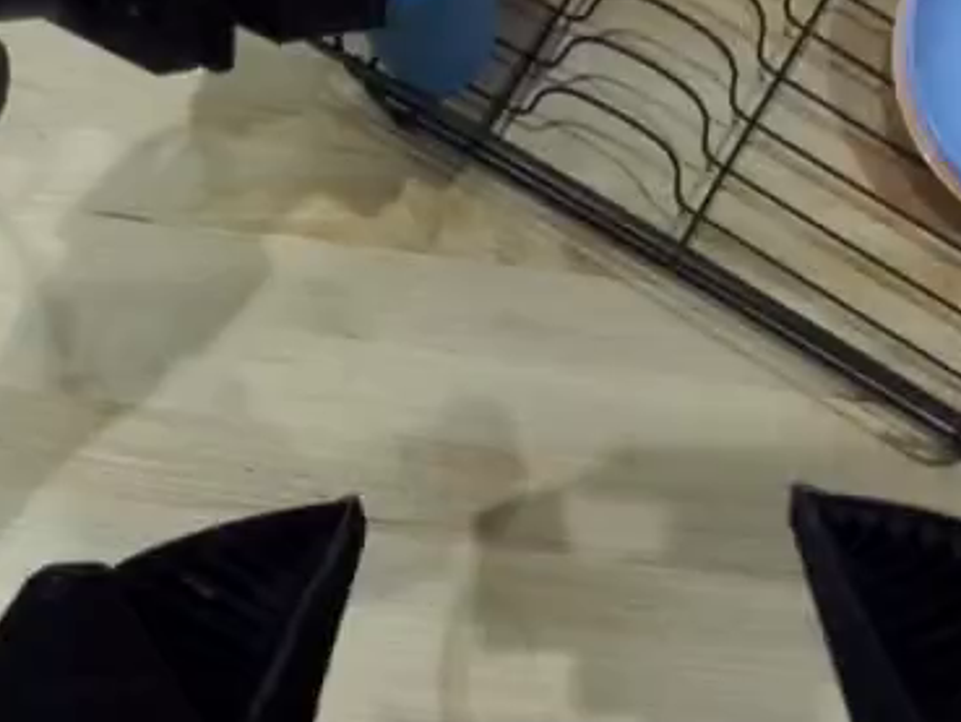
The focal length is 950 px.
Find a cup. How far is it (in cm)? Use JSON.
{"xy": [436, 22], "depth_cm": 37.6}
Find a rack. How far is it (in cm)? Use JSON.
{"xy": [764, 209], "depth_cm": 47.8}
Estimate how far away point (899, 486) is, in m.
0.47
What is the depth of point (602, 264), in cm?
47.3
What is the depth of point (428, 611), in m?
0.46
